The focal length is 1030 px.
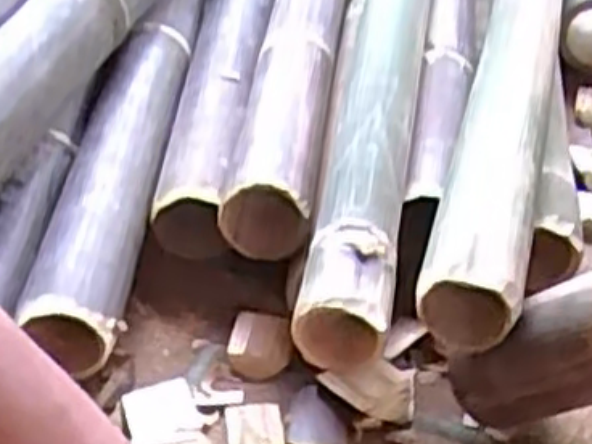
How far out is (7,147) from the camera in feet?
2.13

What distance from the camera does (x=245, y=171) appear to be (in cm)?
68.2

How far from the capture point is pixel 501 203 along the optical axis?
61.1cm

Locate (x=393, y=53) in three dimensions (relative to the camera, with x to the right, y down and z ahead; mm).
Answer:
(74, -127, 785)

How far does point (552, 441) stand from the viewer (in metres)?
0.64

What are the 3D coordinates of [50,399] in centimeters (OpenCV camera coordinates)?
(-7.1, 5.2, 30.0)

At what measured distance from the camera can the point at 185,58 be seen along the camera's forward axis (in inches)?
34.05

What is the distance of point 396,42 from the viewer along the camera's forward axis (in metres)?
0.80

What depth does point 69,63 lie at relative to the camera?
727mm

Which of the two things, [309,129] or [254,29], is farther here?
[254,29]

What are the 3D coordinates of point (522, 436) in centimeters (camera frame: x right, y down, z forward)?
(14.0, 13.3, 64.5)

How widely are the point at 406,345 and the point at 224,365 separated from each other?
121 millimetres

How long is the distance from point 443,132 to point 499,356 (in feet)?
0.69

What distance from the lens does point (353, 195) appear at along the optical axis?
64.8cm

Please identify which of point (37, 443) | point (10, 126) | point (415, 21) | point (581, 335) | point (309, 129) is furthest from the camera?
point (415, 21)

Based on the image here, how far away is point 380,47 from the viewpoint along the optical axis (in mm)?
796

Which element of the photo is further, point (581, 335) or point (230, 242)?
point (230, 242)

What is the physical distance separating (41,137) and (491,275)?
36.0 cm

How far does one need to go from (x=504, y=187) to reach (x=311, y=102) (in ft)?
0.60

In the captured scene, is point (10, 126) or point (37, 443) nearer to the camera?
point (37, 443)

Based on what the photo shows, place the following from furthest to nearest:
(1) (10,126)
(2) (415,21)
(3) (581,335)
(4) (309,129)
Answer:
1. (2) (415,21)
2. (4) (309,129)
3. (1) (10,126)
4. (3) (581,335)

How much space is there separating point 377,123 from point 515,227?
14.0 centimetres

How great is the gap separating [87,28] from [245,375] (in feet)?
0.92
